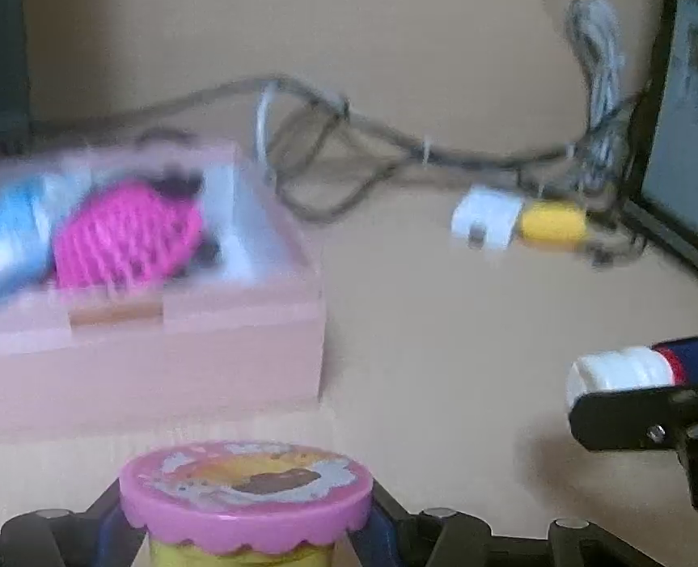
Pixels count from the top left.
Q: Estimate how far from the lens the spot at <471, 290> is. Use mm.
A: Looks like 390 millimetres.
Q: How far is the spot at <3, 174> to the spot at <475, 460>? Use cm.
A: About 33.4 centimetres apart.
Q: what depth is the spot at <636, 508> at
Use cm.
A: Roughly 23.6 centimetres from the viewpoint.
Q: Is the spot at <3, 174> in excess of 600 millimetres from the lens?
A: no
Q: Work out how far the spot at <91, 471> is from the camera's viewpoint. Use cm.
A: 21.8 centimetres from the camera.
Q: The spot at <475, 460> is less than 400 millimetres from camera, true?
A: yes
